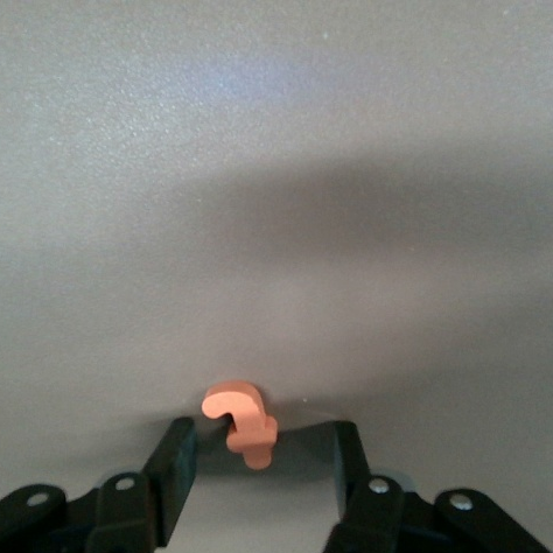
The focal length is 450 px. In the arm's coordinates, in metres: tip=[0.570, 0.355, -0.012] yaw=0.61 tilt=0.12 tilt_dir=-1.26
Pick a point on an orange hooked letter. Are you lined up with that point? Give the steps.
Orange hooked letter: pixel (244, 421)
Where the gripper would land: (266, 446)
Gap right in the image ≈ -0.005 m
Gap up in the image ≈ 0.018 m
Image right, in the arm's axes = (cos(yaw), sin(yaw)) = (cos(0.61), sin(0.61)) = (0.820, 0.573)
Image up, in the arm's axes = (-sin(yaw), cos(yaw)) = (-0.573, 0.820)
Move = gap right × image right + gap up × image up = -0.005 × (0.820, 0.573) + 0.018 × (-0.573, 0.820) = (-0.014, 0.012) m
Target = tip + move = (0.570, 0.355) + (-0.014, 0.012) = (0.556, 0.367) m
Length of the move = √((-0.014)² + 0.012²) = 0.018 m
Lined up (within 0.02 m)? 0.018 < 0.02, so yes
